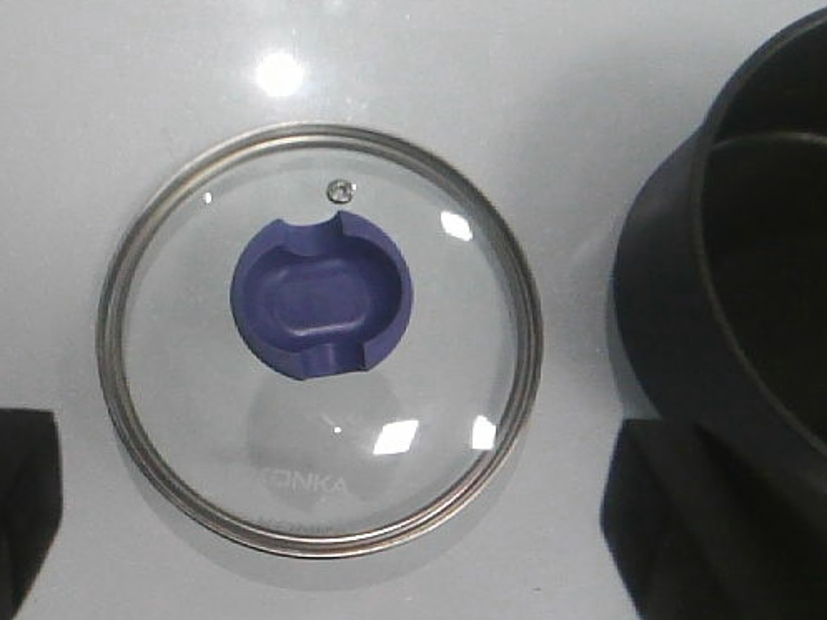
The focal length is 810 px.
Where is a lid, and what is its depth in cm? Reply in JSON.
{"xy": [320, 321], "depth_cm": 27.8}
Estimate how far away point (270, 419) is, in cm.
31.8
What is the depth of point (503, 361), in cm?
32.8
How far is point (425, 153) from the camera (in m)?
0.343
